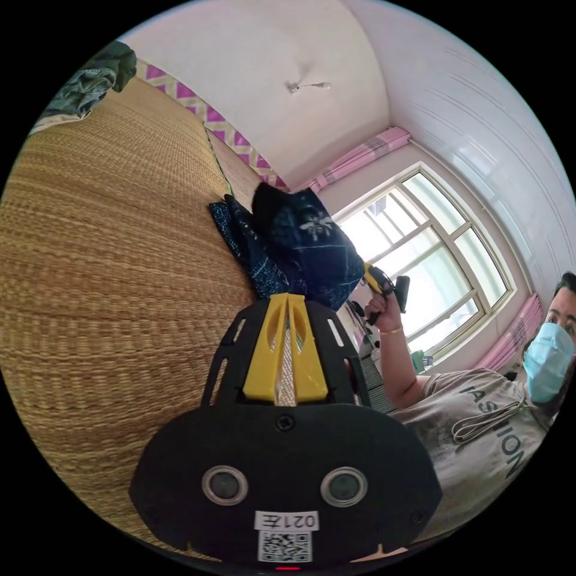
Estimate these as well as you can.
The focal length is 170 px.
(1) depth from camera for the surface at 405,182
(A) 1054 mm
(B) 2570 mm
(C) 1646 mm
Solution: C
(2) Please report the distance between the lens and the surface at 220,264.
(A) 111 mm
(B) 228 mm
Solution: B
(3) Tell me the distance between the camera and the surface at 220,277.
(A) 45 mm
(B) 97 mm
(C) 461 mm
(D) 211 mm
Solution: D
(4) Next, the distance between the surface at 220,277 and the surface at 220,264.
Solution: 27 mm
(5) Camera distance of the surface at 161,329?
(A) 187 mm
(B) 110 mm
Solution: B
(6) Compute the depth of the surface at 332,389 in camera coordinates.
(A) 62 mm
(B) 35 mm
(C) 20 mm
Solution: A
